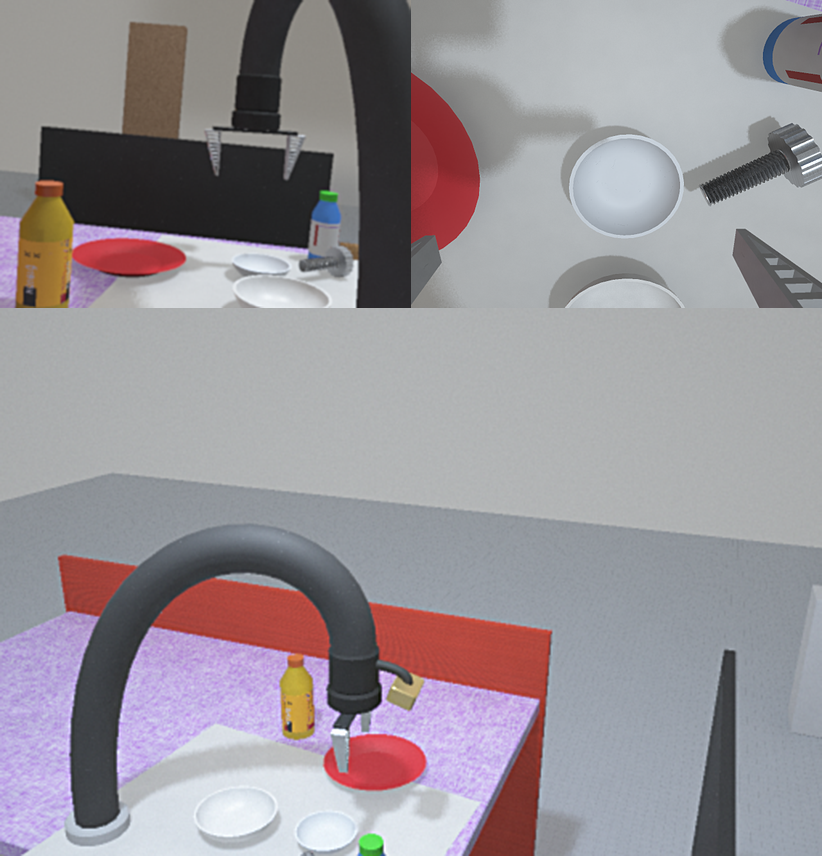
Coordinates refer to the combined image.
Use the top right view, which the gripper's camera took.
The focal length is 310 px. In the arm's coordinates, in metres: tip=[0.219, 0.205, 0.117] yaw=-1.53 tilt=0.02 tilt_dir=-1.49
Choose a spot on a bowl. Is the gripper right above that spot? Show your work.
Bowl: pixel (626, 186)
Where the gripper would land: (599, 142)
Error right in the image ≈ 0.021 m
Error up in the image ≈ -0.046 m
Image right, in the arm's axes = (cos(yaw), sin(yaw)) = (cos(-1.53), sin(-1.53)) = (0.041, -0.999)
Image up, in the arm's axes = (-sin(yaw), cos(yaw)) = (0.999, 0.041)
Move = error right × image right + error up × image up = 0.021 × (0.041, -0.999) + (-0.046) × (0.999, 0.041) = (-0.045, -0.023) m
Goal = tip + move = (0.219, 0.205) + (-0.045, -0.023) = (0.174, 0.182) m
Distance to move = √((-0.045)² + (-0.023)²) = 0.051 m
Lined up (within 0.02 m)? 0.051 ≥ 0.02, so no
